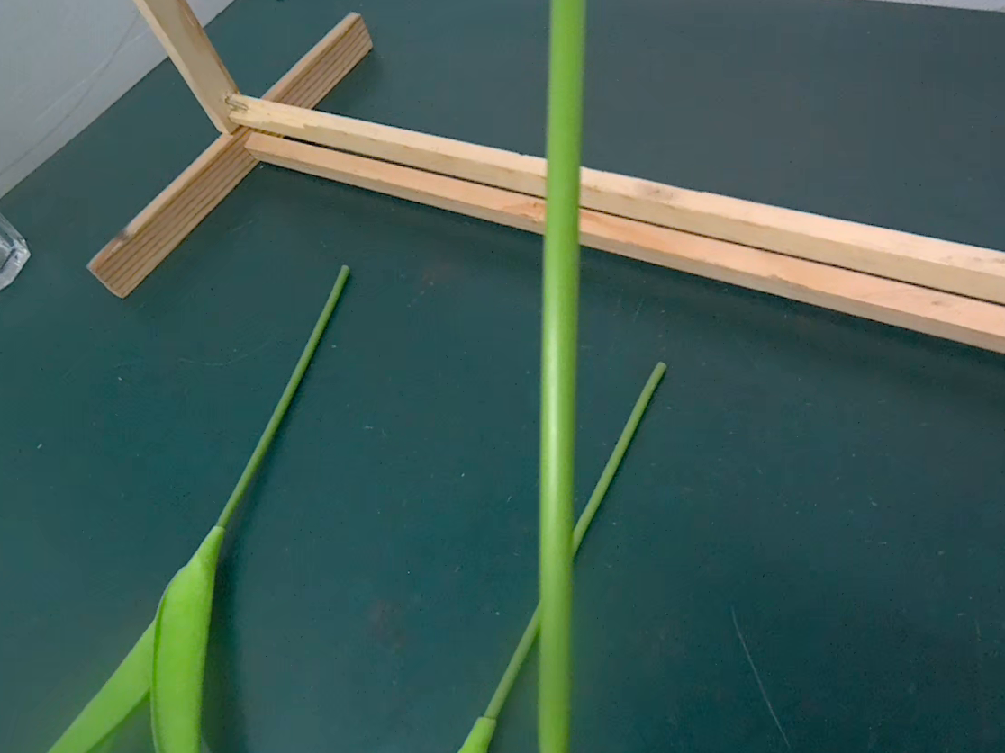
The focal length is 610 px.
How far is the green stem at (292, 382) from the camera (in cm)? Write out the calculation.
Actual size ≈ 15.9 cm
Opposite edges: (222, 526), (348, 269)
Size in pixels = √((348 - 222)² + (526 - 269)²) = 286 px
Depth = focal length · actual size / size in pixels = 610 · 15.9 / 286 = 33.9 cm
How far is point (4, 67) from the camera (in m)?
0.491
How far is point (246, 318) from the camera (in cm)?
36.5
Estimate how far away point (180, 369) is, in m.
0.352
